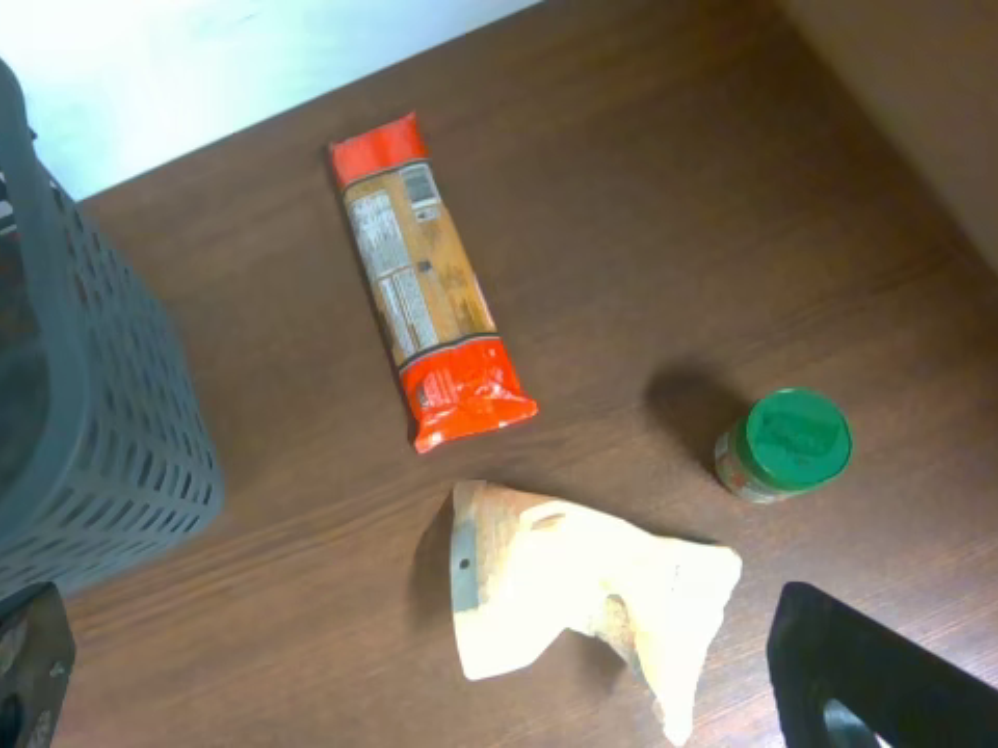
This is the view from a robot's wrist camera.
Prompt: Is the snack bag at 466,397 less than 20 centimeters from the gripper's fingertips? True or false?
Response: False

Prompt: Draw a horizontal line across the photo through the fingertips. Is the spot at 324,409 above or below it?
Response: Above

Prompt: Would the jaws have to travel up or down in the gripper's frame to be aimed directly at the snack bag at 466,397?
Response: Down

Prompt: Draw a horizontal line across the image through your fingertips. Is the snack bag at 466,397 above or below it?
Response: Above

